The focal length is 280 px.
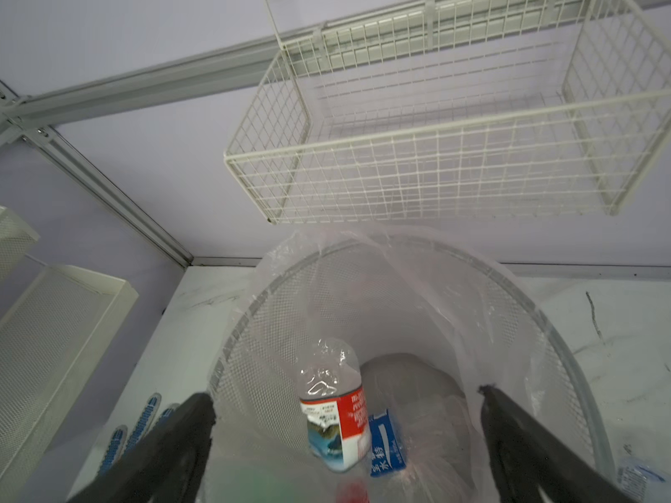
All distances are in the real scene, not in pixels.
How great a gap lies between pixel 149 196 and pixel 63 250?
0.541 ft

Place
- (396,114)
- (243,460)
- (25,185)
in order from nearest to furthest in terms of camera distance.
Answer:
1. (243,460)
2. (396,114)
3. (25,185)

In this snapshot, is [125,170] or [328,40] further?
[125,170]

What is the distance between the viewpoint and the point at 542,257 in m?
0.494

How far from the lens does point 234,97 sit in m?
0.367

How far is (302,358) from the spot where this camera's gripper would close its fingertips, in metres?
0.241

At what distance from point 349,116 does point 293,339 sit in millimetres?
257

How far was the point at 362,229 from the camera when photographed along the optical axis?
0.262 meters

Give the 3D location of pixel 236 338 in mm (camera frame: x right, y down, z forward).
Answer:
(-85, 70, 250)

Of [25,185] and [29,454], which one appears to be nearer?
[29,454]

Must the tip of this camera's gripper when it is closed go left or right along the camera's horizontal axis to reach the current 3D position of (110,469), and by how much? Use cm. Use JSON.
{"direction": "left", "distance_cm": 5.3}

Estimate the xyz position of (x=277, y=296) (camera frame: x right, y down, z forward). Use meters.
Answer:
(-0.054, 0.039, 0.271)

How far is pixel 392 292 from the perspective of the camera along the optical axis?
0.320 metres

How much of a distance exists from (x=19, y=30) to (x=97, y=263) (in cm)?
36.3

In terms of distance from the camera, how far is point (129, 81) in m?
0.355

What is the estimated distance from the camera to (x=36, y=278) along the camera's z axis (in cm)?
47.2

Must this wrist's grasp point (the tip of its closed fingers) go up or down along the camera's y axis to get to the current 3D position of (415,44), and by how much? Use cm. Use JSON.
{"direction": "up", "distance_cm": 23.3}

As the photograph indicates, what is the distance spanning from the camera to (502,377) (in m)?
0.235

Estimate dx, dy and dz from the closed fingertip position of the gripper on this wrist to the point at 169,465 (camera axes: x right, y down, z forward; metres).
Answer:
(-0.045, 0.005, -0.018)

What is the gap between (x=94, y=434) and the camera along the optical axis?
57.2 centimetres

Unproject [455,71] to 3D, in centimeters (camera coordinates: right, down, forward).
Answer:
(12.4, -17.5, 28.4)

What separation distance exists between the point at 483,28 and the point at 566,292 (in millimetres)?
409

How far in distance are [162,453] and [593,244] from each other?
1.954 ft

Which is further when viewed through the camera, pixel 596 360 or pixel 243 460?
pixel 596 360

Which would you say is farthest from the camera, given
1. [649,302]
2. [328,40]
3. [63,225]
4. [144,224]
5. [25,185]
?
[144,224]

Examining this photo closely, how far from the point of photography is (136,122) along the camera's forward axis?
43.8 centimetres

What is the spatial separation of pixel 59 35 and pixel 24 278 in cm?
35.2
